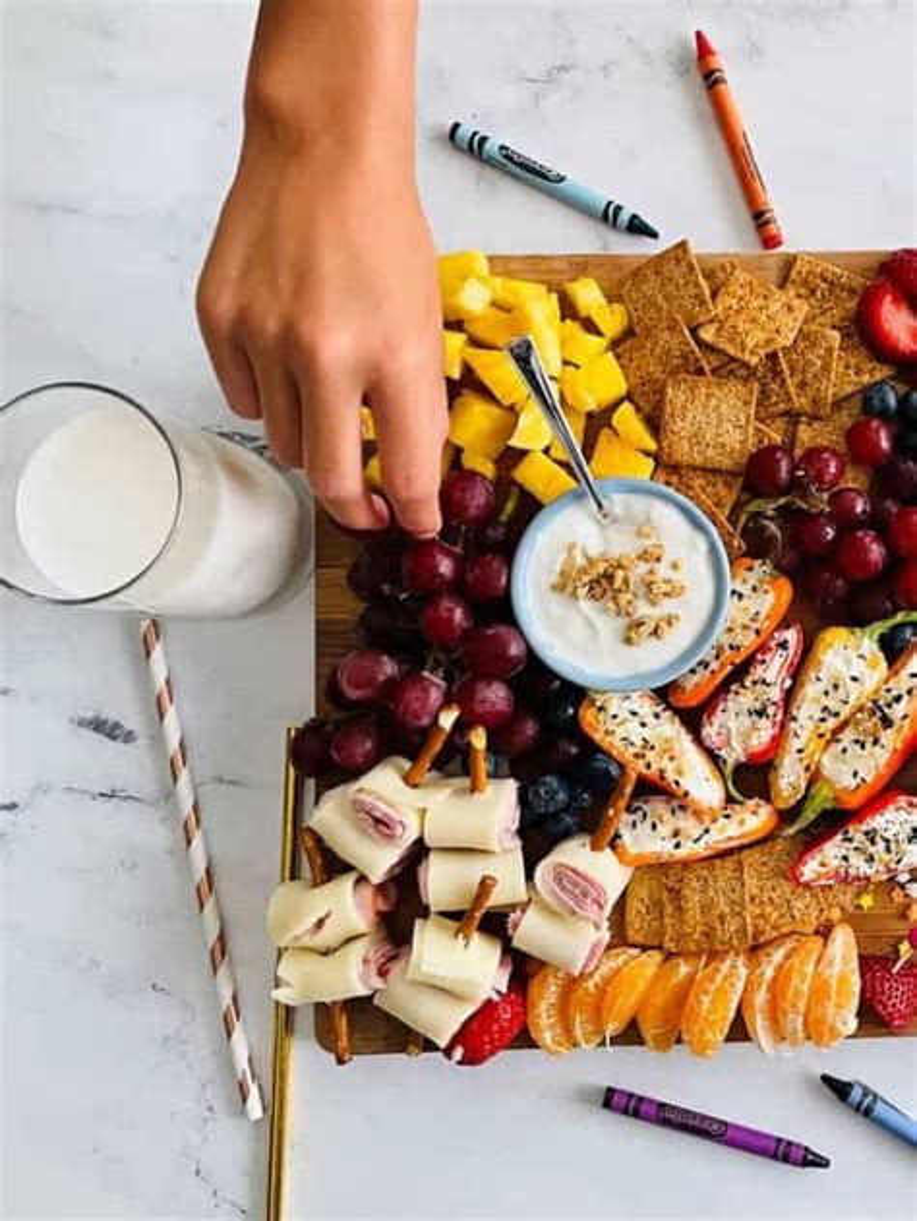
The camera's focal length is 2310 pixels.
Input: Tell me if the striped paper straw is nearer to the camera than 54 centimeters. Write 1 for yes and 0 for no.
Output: 0
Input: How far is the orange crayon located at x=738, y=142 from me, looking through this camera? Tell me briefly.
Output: 91.8 centimeters.
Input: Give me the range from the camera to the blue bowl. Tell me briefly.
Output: 82.4 centimeters, roughly.
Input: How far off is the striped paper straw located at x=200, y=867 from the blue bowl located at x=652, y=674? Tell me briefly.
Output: Looks like 19.9 centimeters.
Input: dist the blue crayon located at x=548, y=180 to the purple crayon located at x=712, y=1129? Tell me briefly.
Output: Close to 37.5 centimeters.
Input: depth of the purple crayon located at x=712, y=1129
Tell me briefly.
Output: Its depth is about 87.6 centimeters.
